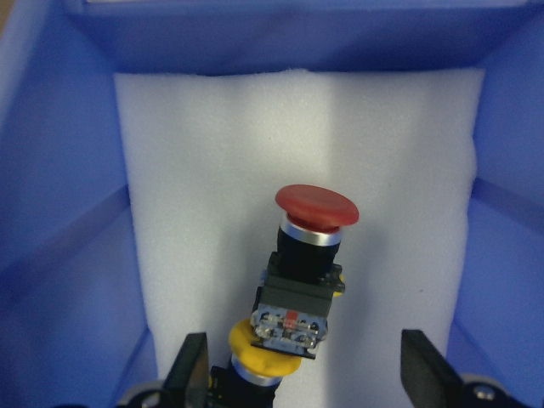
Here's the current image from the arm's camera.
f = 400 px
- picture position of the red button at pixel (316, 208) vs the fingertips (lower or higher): higher
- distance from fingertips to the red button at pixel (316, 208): 6 cm
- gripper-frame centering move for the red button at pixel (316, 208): 1 cm right / 5 cm up
